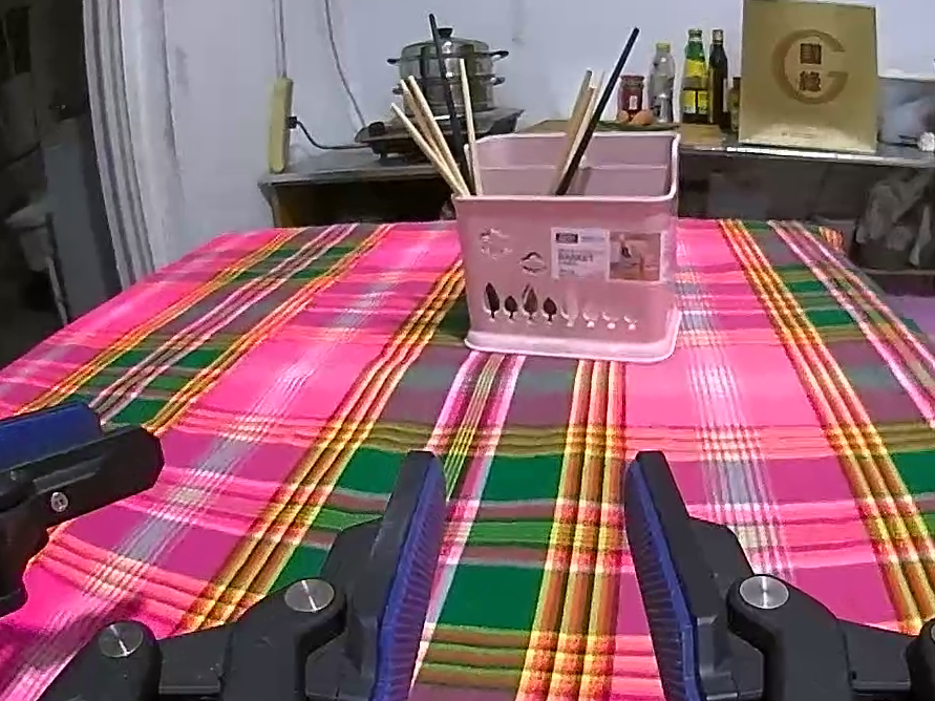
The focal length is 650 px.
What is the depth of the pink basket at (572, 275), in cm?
42.8
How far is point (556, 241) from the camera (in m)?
0.411
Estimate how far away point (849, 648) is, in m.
0.068
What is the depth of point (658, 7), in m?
1.579
